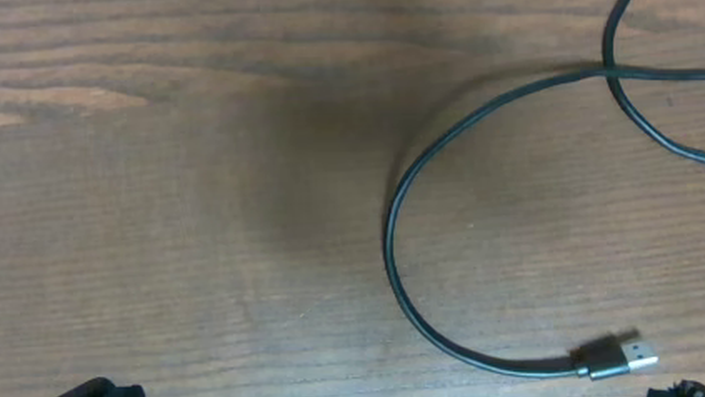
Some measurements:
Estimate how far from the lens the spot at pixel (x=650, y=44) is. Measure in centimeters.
26.2 centimeters
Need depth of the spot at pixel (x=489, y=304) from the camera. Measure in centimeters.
24.8 centimeters
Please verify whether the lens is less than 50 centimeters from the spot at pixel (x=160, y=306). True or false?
True
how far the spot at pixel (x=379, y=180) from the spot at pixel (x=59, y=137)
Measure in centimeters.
15.9 centimeters
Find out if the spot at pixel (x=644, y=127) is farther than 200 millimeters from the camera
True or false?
True
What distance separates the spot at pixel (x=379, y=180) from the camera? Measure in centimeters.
26.2 centimeters
